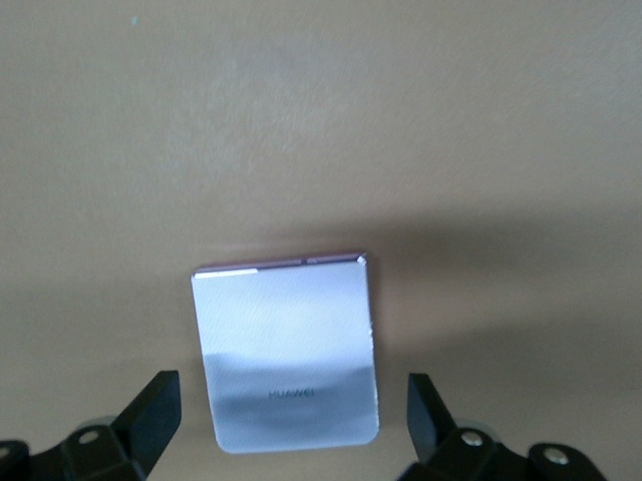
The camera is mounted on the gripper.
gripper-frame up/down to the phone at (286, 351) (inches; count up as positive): 0.5
